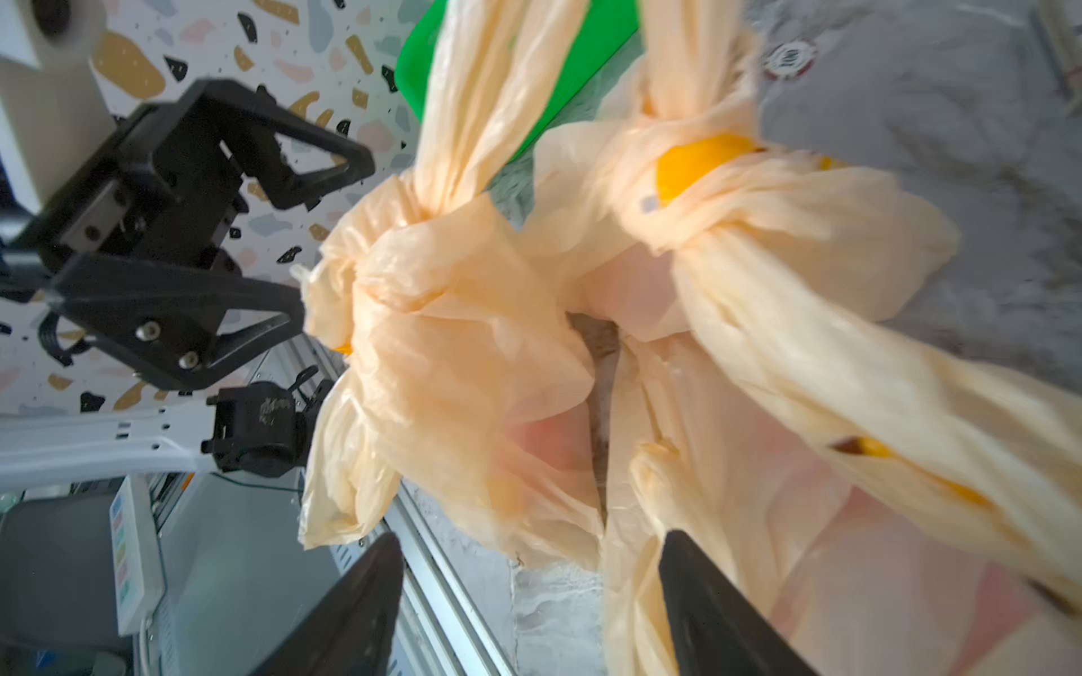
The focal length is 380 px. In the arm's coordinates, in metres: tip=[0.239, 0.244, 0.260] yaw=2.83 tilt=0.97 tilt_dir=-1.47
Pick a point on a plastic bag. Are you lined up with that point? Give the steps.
Plastic bag: at (456, 407)
Where the gripper would land if lowered straight down: (696, 522)
Error right in the image ≈ -0.046 m
Error up in the image ≈ 0.043 m
Image right, in the arm's axes = (cos(yaw), sin(yaw)) = (cos(2.83), sin(2.83)) = (-0.952, 0.307)
Image up, in the arm's axes = (-sin(yaw), cos(yaw)) = (-0.307, -0.952)
Move = error right · image right + error up · image up = -0.046 · (-0.952, 0.307) + 0.043 · (-0.307, -0.952) = (0.031, -0.055) m
Goal = tip + move = (0.239, 0.244) + (0.031, -0.055) = (0.270, 0.189) m
Distance to move = √(0.031² + (-0.055)²) = 0.063 m
Lined up (within 0.02 m)? 0.063 ≥ 0.02, so no
